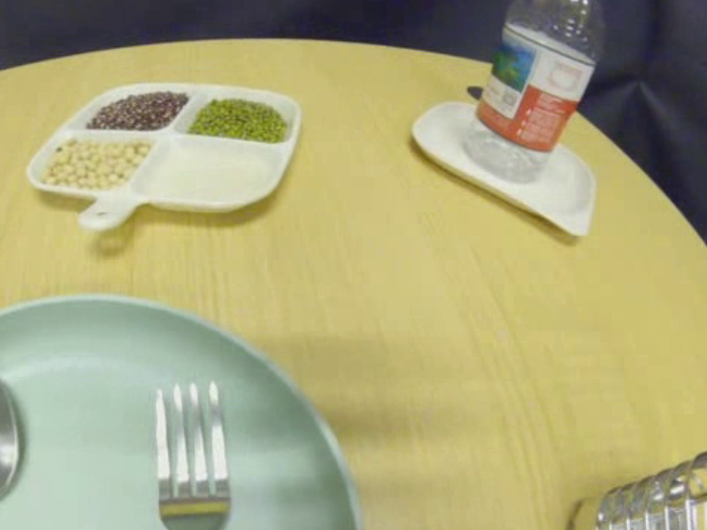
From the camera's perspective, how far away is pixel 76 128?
288mm

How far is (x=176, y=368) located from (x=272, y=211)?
13.1cm

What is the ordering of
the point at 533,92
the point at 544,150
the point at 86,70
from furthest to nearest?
the point at 86,70
the point at 544,150
the point at 533,92

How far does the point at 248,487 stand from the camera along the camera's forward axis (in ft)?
0.474

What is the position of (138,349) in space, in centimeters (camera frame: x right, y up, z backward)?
(-8.3, -3.6, -16.9)

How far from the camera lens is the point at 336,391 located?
0.191 meters

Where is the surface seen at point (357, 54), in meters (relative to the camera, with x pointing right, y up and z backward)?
(0.026, 0.289, -0.516)

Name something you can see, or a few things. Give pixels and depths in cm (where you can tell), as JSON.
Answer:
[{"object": "pale green plate", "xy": [77, 345], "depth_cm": 16.6}, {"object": "white divided dish", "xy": [196, 181], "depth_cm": 25.9}, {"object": "round wooden table", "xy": [464, 352], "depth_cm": 22.1}, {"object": "water bottle", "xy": [541, 63]}, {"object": "small white tray", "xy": [553, 196], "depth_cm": 33.9}, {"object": "fork", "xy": [192, 474], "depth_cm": 14.1}]

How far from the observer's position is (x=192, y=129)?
30.3cm

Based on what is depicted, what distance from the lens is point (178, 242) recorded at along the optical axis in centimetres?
23.9

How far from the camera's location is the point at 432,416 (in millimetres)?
192

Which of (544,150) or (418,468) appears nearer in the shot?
(418,468)

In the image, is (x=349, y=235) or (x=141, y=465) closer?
(x=141, y=465)

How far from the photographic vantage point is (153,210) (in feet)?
0.836

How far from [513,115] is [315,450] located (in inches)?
10.87

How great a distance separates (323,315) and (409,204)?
11.8 cm

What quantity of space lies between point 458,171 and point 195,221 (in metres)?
0.184

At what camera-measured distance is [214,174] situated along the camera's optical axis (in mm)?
266
